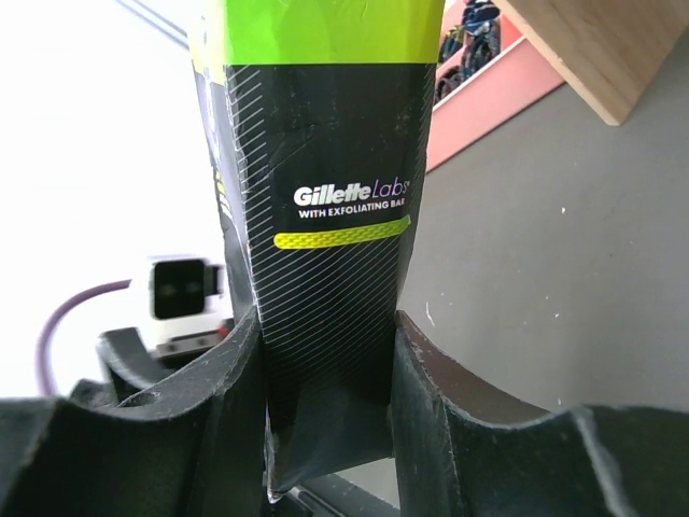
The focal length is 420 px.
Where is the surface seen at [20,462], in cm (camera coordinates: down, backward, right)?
(1.5, -3.1, -2.4)

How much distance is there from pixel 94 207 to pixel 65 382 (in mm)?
319

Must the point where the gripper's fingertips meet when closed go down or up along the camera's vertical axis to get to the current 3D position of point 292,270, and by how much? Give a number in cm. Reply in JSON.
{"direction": "up", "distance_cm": 1.8}

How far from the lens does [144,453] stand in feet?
0.153

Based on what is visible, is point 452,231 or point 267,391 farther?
point 452,231

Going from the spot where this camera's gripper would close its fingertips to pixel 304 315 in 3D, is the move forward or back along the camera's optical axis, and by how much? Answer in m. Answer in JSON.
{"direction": "back", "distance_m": 0.040}

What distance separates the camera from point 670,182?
0.324 metres

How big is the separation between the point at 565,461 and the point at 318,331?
0.267 ft

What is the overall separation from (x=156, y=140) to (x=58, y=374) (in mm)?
476

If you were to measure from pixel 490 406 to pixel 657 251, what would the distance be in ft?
1.043

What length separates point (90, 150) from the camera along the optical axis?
79.1 centimetres

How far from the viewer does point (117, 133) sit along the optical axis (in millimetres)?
819

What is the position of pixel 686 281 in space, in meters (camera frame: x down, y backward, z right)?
(0.013, -0.285, 0.234)

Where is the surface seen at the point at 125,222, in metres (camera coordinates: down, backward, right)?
(-0.077, -0.809, -0.423)

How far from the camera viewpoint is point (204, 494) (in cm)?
6.3

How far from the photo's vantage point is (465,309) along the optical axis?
0.446m

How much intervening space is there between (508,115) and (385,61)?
0.496 m

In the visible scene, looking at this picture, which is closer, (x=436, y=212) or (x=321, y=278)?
(x=321, y=278)

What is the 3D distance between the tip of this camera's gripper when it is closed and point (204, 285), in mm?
182

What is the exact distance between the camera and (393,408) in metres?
0.121

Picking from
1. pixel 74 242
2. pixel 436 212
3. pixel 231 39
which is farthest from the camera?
pixel 74 242

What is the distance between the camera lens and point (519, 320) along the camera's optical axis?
38.3 cm

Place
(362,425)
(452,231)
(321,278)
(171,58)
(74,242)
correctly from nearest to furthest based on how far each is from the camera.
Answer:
(321,278), (362,425), (452,231), (74,242), (171,58)

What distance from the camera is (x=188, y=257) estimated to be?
0.296 metres

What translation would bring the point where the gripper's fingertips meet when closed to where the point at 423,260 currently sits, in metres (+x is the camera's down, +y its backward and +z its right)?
(-0.023, -0.400, 0.107)

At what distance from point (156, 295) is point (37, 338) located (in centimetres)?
60.0

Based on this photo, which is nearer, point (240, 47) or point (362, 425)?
point (240, 47)
